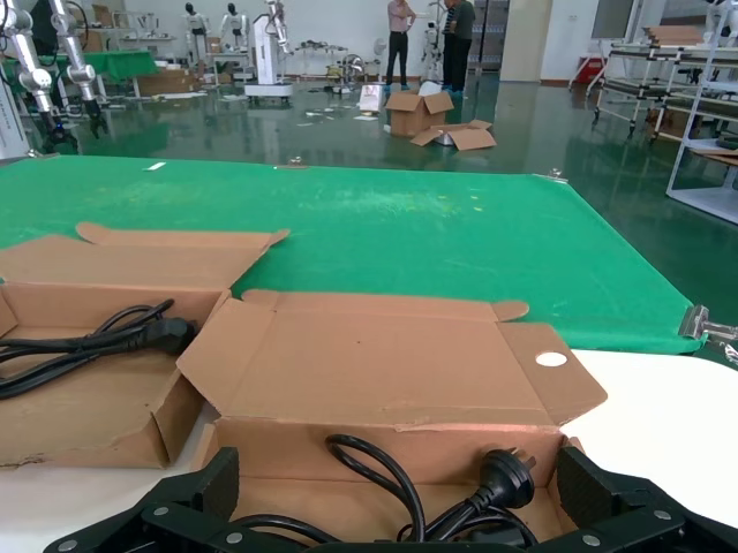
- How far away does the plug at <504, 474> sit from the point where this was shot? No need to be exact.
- Somewhere near 28 cm.
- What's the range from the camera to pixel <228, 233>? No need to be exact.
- About 66 cm from the camera.
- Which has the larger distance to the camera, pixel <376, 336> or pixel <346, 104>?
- Pixel <346, 104>.
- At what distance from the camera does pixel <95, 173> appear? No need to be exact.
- It's about 91 cm away.
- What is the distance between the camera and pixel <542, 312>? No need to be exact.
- 49 cm from the camera.
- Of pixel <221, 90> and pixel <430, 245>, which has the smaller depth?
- Closer: pixel <430, 245>
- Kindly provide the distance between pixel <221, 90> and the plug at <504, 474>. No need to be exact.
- My estimate is 716 cm.
